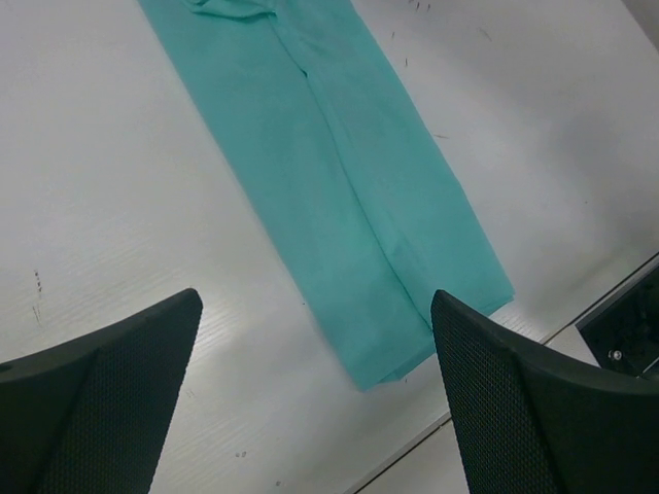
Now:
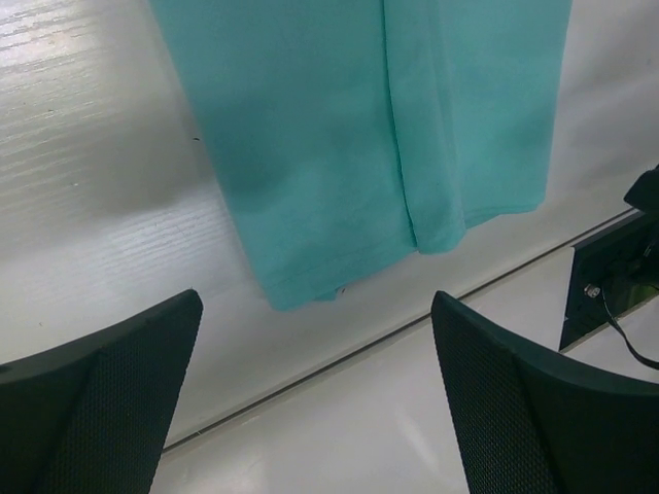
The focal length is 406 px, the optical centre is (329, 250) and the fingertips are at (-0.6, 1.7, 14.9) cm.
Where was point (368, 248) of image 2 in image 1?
[404, 342]
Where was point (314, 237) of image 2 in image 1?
[373, 341]
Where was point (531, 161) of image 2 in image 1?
[489, 270]
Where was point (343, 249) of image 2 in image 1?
[390, 345]
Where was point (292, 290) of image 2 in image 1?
[368, 374]
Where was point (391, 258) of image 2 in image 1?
[420, 345]
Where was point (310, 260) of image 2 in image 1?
[373, 355]
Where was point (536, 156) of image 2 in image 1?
[490, 265]
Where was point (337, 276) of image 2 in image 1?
[391, 361]
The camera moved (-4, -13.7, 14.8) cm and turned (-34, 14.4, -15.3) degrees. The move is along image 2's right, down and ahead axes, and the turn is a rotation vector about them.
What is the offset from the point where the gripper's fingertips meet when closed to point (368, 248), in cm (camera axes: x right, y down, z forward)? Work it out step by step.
In image 1: (404, 342)
Lens distortion: small
Corrected for the turn = (404, 342) rotated by (34, -14.4, 15.3) degrees = (306, 97)
Parallax in y = 97 - 248 = -151 px
Pixels from centre = 97 - 250 = -153 px
Depth = (focal length * move down - pixels from centre * move ahead) / parallax = (406 * (-13.7) - (-153) * 14.8) / (-151) = (-5562.2 - (-2264.4)) / (-151) = -3297.8 / (-151) = 21.8 cm
Right of the camera = (x - centre x) * depth / focal length = (368 - 329) * 21.8 / 406 = 2.1 cm
Down from the camera = (y - centre y) * depth / focal length = (248 - 250) * 21.8 / 406 = -0.1 cm
From the fingertips = (right, down, depth) - fingertips = (2.1, -0.1, 21.8) - (-0.6, 1.7, 14.9) = (2.7, -1.8, 6.9) cm
If I closed now, would that point be between the fingertips? no
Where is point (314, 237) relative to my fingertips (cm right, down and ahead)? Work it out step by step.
In image 1: (373, 341)
Lens distortion: small
Corrected for the turn = (373, 341) rotated by (34, -14.4, 15.3) degrees = (275, 87)
Parallax in y = 87 - 237 = -150 px
Pixels from centre = 87 - 250 = -163 px
Depth = (focal length * move down - pixels from centre * move ahead) / parallax = (406 * (-13.7) - (-163) * 14.8) / (-150) = (-5562.2 - (-2412.4)) / (-150) = -3149.8 / (-150) = 21.0 cm
Right of the camera = (x - centre x) * depth / focal length = (314 - 329) * 21.0 / 406 = -0.8 cm
Down from the camera = (y - centre y) * depth / focal length = (237 - 250) * 21.0 / 406 = -0.7 cm
From the fingertips = (right, down, depth) - fingertips = (-0.8, -0.7, 21.0) - (-0.6, 1.7, 14.9) = (-0.2, -2.4, 6.1) cm
If I closed now, would that point be between the fingertips? no
